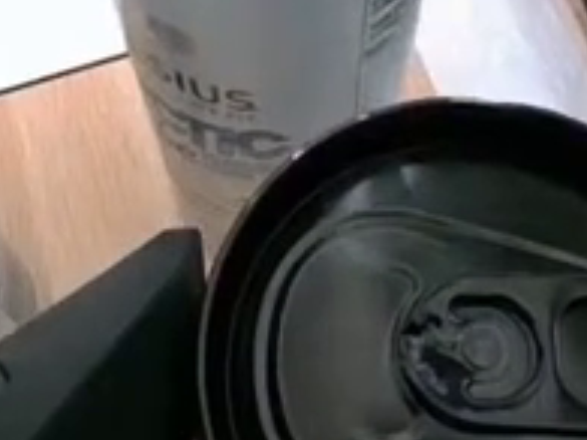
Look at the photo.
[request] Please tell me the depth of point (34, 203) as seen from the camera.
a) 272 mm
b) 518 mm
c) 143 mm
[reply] a
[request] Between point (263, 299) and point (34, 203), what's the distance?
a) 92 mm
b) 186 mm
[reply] b
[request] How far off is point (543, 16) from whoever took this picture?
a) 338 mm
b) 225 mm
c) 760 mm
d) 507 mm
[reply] a
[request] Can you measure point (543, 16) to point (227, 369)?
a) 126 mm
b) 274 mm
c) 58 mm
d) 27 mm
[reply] b
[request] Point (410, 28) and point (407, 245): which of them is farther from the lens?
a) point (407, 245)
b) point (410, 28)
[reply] b
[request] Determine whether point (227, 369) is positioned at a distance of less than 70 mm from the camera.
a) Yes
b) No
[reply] b
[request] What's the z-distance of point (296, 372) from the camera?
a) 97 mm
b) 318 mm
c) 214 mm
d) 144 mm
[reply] a
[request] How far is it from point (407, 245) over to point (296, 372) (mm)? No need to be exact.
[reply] 17 mm
